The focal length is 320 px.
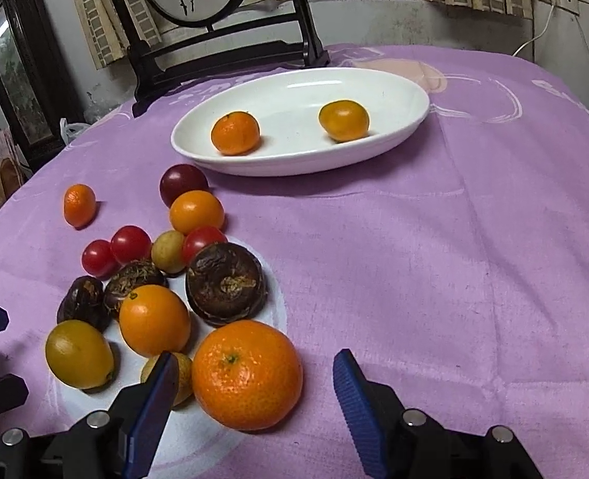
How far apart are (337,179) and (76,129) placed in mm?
1284

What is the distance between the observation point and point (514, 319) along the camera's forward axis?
12.6 centimetres

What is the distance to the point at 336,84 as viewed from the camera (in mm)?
364

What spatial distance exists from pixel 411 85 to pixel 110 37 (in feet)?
3.726

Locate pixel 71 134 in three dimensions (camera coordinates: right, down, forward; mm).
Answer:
(-894, -465, 1025)

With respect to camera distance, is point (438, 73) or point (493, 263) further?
point (438, 73)

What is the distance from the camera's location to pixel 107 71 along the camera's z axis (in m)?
1.191

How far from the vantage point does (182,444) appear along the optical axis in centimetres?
11.4

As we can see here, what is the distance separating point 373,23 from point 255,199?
999 mm

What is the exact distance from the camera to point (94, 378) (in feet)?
0.424

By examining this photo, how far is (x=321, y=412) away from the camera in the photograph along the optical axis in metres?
0.117

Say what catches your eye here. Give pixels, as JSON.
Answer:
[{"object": "dark cabinet", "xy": [9, 57]}]

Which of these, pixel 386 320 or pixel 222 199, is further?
pixel 222 199

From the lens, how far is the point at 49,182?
0.381 metres

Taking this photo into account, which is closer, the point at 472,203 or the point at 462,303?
the point at 462,303

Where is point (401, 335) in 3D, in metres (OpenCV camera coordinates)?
(0.050, 0.043, 0.137)

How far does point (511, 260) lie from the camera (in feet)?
0.496

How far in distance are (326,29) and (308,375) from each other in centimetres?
113.5
